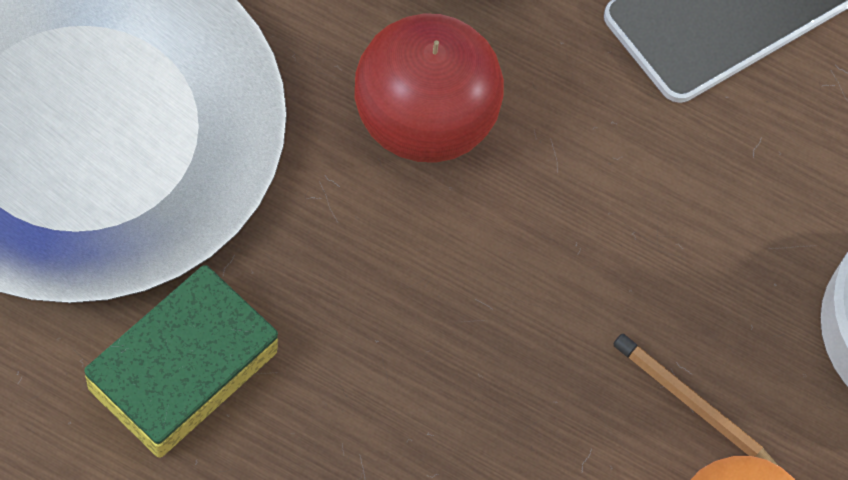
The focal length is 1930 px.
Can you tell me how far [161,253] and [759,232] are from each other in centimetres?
33.6

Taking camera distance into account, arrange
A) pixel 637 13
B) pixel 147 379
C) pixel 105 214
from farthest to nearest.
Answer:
pixel 637 13
pixel 105 214
pixel 147 379

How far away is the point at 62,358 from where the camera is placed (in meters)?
1.03

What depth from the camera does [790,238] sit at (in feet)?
3.59

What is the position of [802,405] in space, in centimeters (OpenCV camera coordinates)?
(20.6, 9.0, 104.9)

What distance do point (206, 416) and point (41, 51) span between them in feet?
0.79

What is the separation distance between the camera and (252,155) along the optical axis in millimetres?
1071

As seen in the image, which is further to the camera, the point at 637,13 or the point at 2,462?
the point at 637,13

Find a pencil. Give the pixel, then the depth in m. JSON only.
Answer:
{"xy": [690, 398], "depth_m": 1.036}

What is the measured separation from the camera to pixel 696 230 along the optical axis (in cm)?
109.0

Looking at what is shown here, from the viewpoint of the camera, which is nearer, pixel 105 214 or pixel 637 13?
pixel 105 214

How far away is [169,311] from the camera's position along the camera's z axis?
1.01 meters

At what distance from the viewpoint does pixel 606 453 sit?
1028 millimetres

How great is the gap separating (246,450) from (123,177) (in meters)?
0.17

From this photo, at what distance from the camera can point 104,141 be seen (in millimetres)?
1080

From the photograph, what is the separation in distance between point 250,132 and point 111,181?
0.08 meters

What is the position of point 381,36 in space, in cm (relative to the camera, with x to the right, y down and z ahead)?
(-2.3, -11.1, 105.6)

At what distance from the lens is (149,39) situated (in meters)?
1.11
